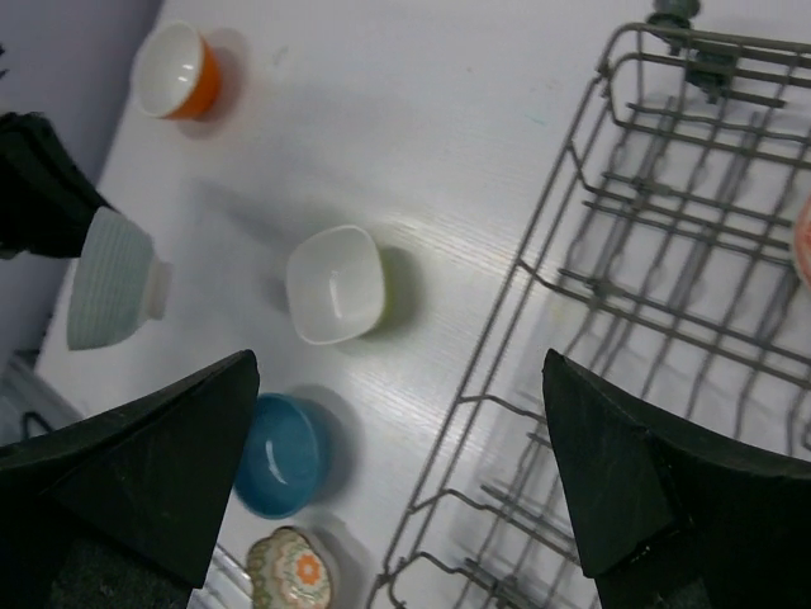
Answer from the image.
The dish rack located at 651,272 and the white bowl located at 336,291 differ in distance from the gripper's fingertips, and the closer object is the dish rack.
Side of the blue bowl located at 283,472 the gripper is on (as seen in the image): right
